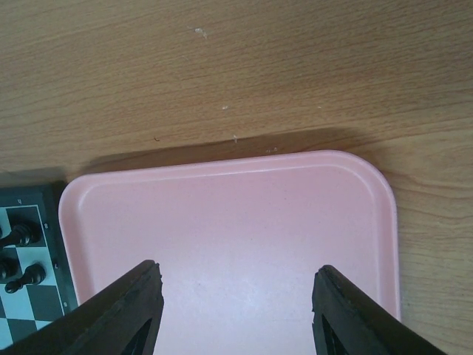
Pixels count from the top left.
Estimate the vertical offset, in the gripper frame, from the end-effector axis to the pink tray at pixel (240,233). Down by 4.1 cm
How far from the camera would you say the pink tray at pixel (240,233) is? 18.5 cm
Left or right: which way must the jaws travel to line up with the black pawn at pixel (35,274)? Left
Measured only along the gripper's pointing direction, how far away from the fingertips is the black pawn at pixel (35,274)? 9.0 cm
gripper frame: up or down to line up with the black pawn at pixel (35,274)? Down
